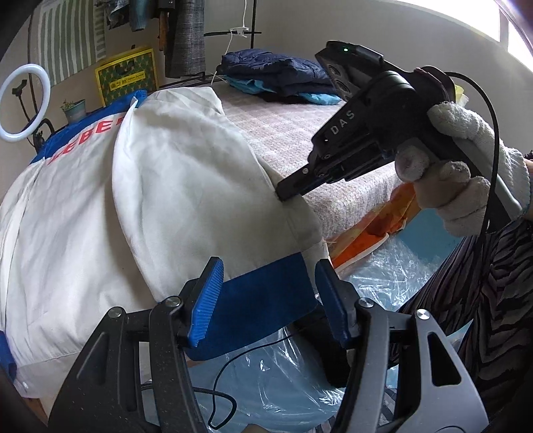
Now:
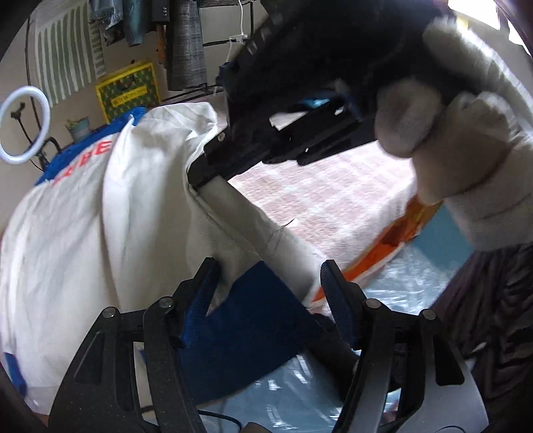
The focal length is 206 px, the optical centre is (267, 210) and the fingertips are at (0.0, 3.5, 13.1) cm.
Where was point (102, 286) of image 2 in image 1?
[107, 251]
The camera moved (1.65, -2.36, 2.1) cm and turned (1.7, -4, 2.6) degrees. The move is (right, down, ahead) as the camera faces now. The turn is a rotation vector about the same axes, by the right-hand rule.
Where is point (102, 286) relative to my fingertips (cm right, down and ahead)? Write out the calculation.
Same point in image 1: (107, 251)
Lens distortion: too large to triangulate
Depth ≈ 14.1 cm
Right of the camera ≈ -16.1 cm
Down from the camera ≈ 7.3 cm
From the fingertips = (right, down, depth) - fingertips = (-16.1, 7.3, 14.1) - (0.0, 3.5, 13.1) = (-16.1, 3.8, 1.0) cm
If I closed now, would that point be between the fingertips? no
